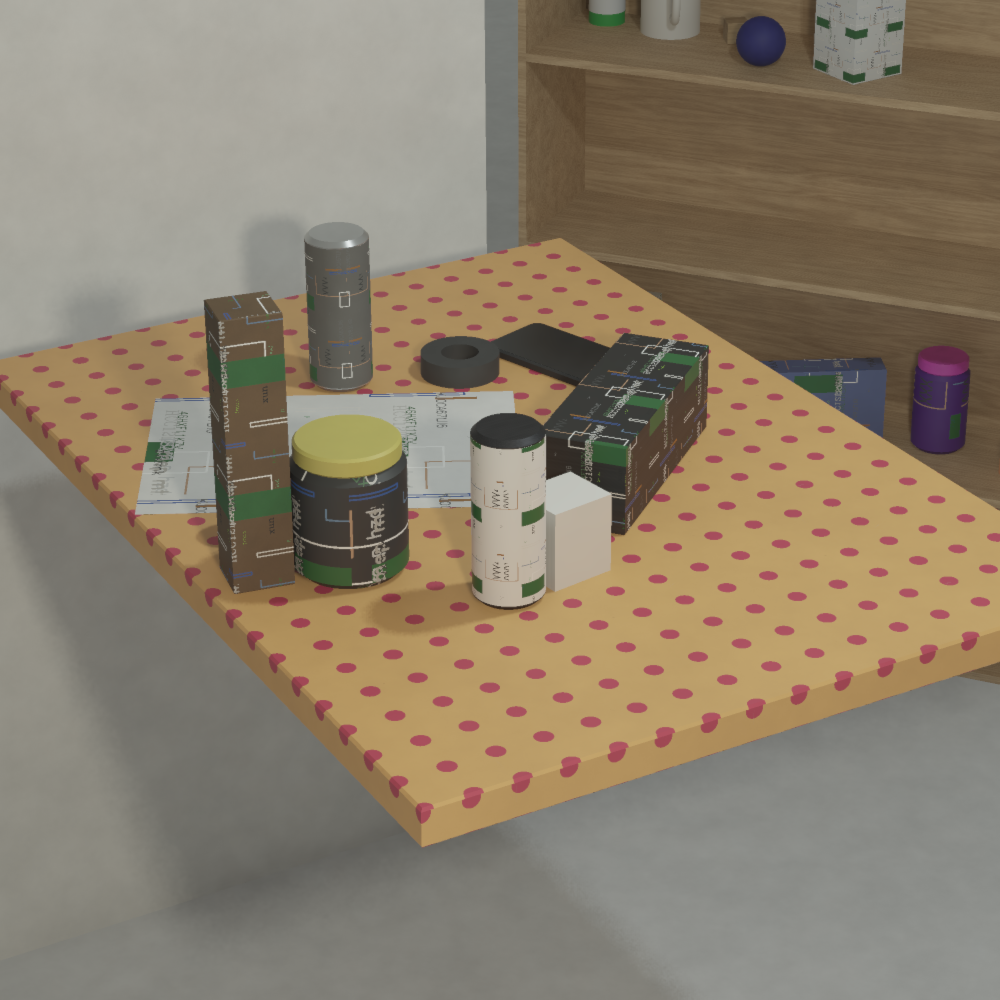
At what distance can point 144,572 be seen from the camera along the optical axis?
270.7 cm

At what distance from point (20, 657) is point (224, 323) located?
2.909ft

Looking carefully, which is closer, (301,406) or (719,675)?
(719,675)

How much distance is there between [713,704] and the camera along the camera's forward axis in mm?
1834

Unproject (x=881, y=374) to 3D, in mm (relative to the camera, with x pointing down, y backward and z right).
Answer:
(-150, -3285, 457)

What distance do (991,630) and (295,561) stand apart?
0.50m

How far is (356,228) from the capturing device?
7.381 feet

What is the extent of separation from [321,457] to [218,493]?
0.09 meters

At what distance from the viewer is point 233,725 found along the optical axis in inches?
111.66

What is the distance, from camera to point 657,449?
209.6 centimetres

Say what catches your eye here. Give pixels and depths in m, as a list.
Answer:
- can (338, 306): 2.244 m
- block (576, 531): 1.966 m

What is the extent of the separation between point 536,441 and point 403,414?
36.3cm

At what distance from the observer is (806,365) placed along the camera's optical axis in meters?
3.29

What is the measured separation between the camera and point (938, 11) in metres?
3.16

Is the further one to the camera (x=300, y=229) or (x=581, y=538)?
(x=300, y=229)

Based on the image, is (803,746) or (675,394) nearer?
(675,394)

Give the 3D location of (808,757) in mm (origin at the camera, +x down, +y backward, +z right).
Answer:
(295, -3142, 354)

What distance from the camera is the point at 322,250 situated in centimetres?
222.4
